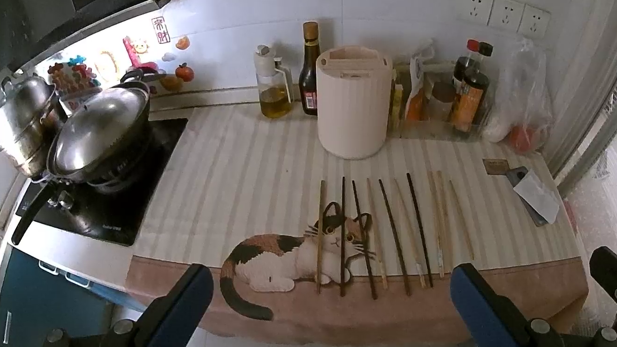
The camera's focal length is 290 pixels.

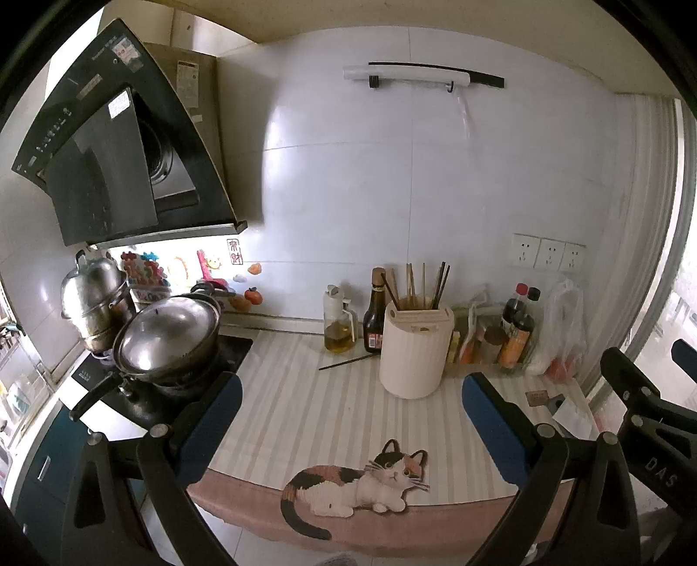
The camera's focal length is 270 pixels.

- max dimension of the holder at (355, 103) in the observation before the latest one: 0.237 metres
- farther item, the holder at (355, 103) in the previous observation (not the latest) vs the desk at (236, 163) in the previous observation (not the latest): the desk
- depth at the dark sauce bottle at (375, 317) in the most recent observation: 0.639 metres
